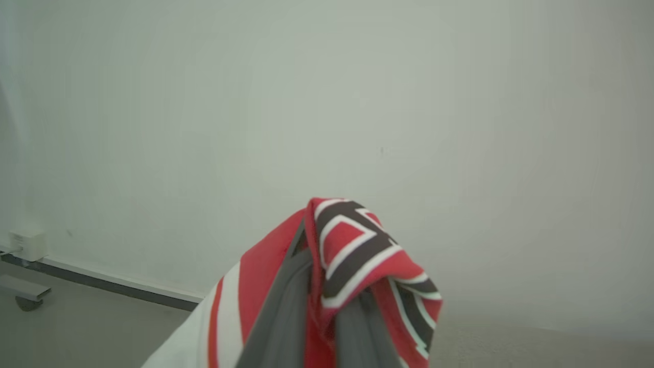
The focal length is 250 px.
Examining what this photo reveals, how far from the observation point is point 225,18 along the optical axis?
55.1cm

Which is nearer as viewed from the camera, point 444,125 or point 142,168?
point 444,125

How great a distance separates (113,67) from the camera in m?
0.601

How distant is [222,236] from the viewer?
2.320 ft

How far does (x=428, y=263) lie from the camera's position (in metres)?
0.676

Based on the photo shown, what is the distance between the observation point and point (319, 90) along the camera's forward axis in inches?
22.81

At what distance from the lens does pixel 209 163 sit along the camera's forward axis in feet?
2.135

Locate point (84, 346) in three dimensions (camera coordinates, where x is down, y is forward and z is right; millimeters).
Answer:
(372, 605, -623)

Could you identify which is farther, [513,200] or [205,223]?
[205,223]

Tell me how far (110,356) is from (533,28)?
1251mm

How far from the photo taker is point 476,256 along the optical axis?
2.163 ft

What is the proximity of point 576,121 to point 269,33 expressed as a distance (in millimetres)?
732

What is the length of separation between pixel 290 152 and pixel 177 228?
40.3cm

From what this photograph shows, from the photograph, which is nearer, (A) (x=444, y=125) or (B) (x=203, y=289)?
(A) (x=444, y=125)

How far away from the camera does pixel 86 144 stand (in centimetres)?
66.5

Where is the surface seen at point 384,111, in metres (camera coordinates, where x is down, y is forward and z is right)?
(-0.215, 0.579, 0.139)

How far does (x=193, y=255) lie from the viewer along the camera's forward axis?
73.4 cm

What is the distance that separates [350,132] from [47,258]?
105.5 centimetres

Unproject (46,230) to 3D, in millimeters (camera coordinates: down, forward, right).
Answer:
(88, 756, -898)

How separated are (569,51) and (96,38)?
1106mm

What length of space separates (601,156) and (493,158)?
0.853ft
